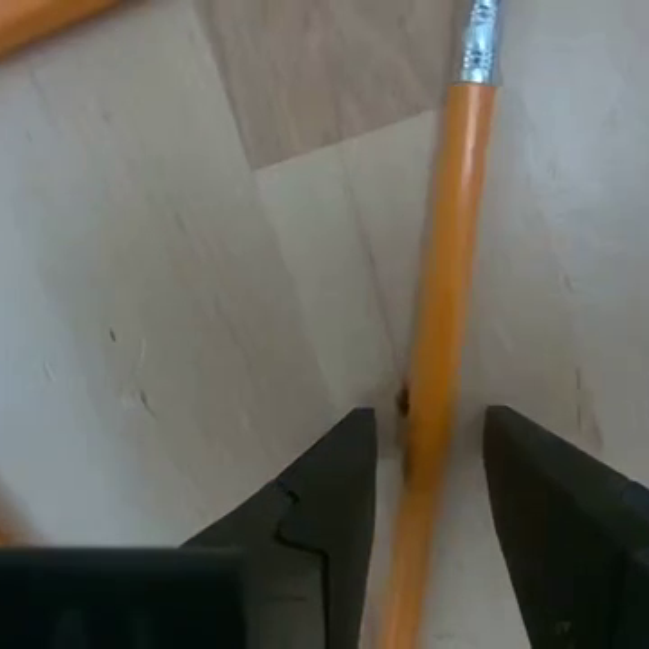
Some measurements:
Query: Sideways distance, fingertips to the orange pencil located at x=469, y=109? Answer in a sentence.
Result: The side offset from the fingertips to the orange pencil located at x=469, y=109 works out to 0.2 cm to the right.
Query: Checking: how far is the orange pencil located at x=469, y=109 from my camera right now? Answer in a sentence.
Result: From the viewpoint of this photo, the orange pencil located at x=469, y=109 is 8.3 cm away.
